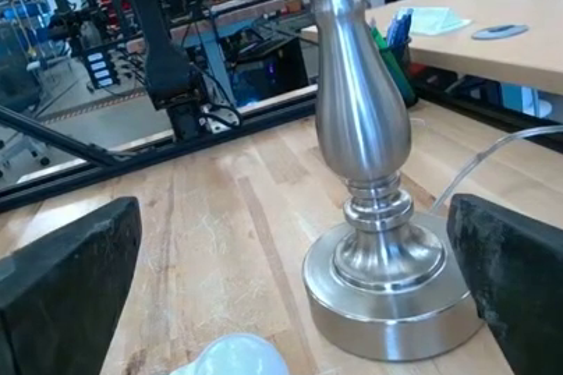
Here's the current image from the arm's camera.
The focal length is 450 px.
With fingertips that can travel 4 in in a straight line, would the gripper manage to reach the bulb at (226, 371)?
No
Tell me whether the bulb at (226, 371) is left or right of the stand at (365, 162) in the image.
left
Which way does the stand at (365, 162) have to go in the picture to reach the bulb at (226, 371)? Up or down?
down
